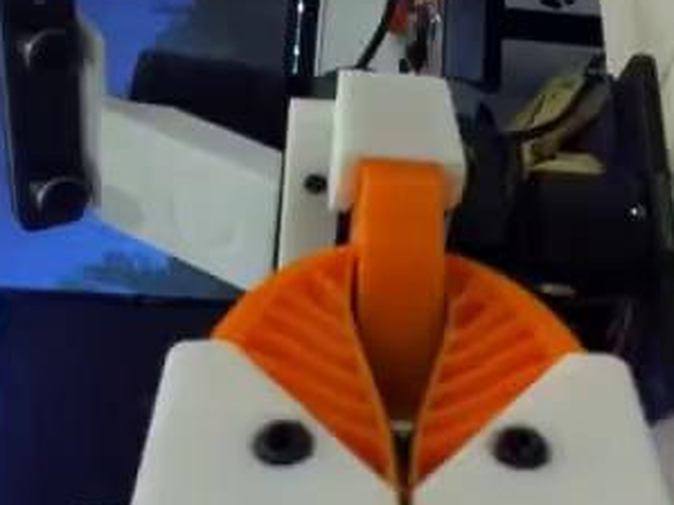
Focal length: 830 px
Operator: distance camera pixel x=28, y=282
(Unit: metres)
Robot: The depth is 2.363 metres.
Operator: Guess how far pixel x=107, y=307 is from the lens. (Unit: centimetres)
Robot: It's roughly 197.8 centimetres from the lens.
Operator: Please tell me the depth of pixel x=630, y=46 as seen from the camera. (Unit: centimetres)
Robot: It's about 49.0 centimetres away.
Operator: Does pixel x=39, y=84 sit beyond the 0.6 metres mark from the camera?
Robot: No.
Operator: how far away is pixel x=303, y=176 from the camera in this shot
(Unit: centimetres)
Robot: The camera is 28.1 centimetres from pixel x=303, y=176.
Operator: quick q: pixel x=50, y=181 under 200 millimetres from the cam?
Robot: No.
